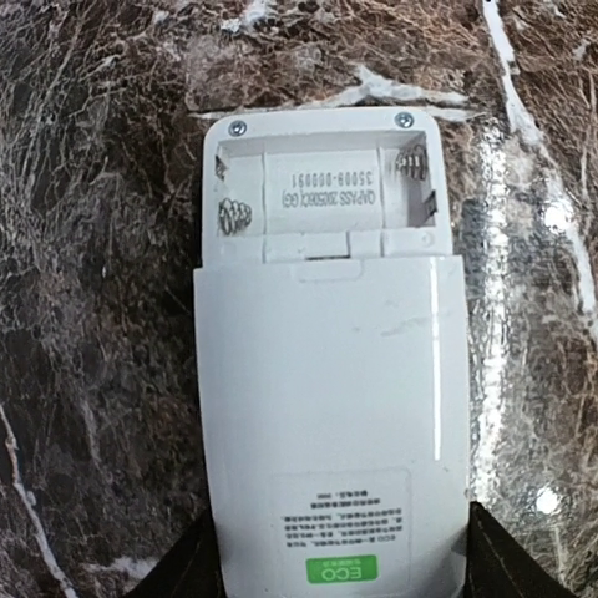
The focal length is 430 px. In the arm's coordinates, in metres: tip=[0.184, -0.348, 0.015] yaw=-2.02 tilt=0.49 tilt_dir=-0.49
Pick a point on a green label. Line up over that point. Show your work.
Green label: at (341, 569)
Spot straight below the gripper: (345, 527)
Offset right in the picture ~ -0.001 m
Offset up in the picture ~ -0.003 m
Picture right, in the arm's axes = (cos(yaw), sin(yaw)) = (cos(-2.02), sin(-2.02)) = (-0.434, -0.901)
Picture up, in the arm's axes = (-sin(yaw), cos(yaw)) = (0.901, -0.434)
Move = offset right * picture right + offset up * picture up = -0.001 * (-0.434, -0.901) + (-0.003) * (0.901, -0.434) = (-0.002, 0.002) m
Goal = tip + move = (0.184, -0.348) + (-0.002, 0.002) = (0.182, -0.346) m
Length of the move = sqrt((-0.002)**2 + 0.002**2) = 0.003 m
Lined up to begin with (within 0.02 m)? 0.003 < 0.02, so yes
